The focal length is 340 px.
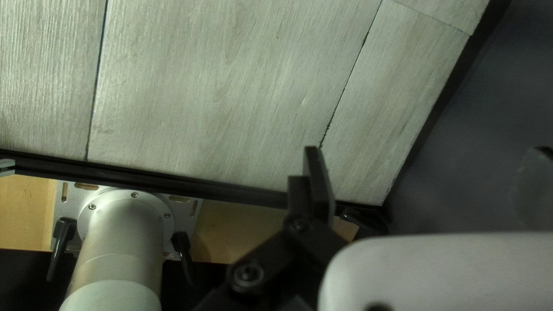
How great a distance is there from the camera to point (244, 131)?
46.1 cm

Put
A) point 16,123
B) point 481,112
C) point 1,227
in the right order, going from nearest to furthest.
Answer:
point 16,123 < point 1,227 < point 481,112

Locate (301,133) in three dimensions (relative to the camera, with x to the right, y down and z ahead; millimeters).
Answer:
(35, -31, 483)

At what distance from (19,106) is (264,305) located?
411 millimetres

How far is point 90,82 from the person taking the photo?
1.271 feet

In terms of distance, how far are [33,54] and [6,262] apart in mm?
299

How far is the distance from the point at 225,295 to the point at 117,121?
1.232 feet

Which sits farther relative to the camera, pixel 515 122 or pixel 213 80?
pixel 515 122

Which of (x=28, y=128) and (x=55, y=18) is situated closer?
(x=55, y=18)

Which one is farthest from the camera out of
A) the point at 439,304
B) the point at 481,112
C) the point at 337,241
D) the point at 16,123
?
the point at 481,112

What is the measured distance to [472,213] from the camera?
0.484 metres

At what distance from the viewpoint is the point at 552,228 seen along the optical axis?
0.126 meters

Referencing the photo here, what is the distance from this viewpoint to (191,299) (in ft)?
1.695

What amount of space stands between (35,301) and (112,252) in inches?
8.13

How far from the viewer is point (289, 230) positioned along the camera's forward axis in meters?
0.105

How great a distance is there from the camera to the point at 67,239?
1.481ft

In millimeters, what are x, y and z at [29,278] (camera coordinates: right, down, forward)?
(-346, 172, 477)

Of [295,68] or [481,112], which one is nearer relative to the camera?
[295,68]

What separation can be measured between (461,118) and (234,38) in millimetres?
360

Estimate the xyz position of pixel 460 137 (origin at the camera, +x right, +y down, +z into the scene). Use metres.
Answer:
(0.281, -0.027, 0.515)

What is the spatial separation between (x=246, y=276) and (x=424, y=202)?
53.4 cm

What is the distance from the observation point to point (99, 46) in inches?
14.68

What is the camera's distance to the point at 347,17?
423 mm
